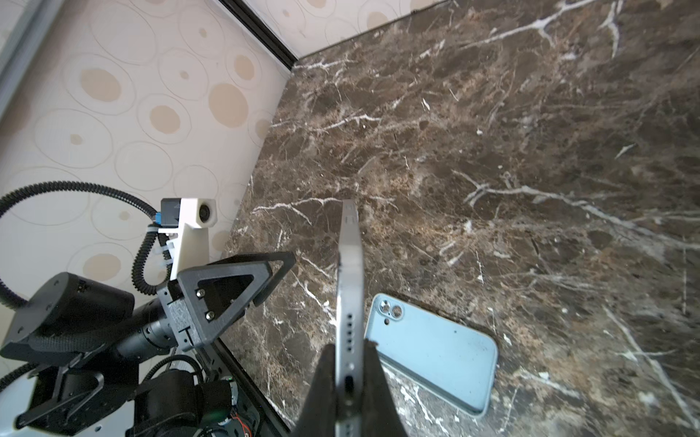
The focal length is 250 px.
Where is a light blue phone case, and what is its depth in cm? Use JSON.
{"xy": [443, 354], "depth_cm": 27.4}
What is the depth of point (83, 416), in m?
0.242
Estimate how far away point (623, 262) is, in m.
0.212
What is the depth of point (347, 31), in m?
0.595
